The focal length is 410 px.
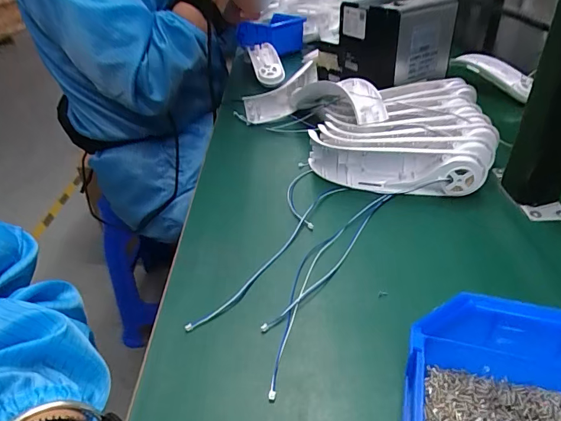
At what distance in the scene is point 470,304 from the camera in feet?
0.77

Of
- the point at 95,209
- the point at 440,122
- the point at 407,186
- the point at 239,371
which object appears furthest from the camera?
the point at 95,209

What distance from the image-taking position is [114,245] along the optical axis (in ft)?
3.20

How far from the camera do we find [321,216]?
1.397ft

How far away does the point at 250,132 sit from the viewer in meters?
0.62

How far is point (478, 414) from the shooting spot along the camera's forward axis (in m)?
0.24

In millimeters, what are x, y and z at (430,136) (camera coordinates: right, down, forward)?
(167, -82, 453)

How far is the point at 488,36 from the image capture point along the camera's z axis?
88.60 inches

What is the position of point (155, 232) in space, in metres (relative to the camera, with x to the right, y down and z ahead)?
(-0.262, 0.047, 0.851)

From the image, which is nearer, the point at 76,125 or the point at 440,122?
the point at 440,122

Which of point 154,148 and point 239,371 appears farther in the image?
point 154,148

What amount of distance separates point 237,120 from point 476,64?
17.19 inches

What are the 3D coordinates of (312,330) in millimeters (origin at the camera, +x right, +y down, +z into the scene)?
(24, 92, 310)

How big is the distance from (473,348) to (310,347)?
0.11 m

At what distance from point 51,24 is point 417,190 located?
56.6 cm

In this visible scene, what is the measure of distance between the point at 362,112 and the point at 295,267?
23.4 cm

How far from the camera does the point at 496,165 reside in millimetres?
465

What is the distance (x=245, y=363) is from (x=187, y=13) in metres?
0.57

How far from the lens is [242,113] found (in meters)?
0.64

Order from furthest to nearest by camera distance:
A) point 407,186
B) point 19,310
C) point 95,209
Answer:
1. point 95,209
2. point 407,186
3. point 19,310

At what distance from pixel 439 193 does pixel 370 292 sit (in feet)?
0.54

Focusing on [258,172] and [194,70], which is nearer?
[258,172]

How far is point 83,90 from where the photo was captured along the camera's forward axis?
69.1 centimetres
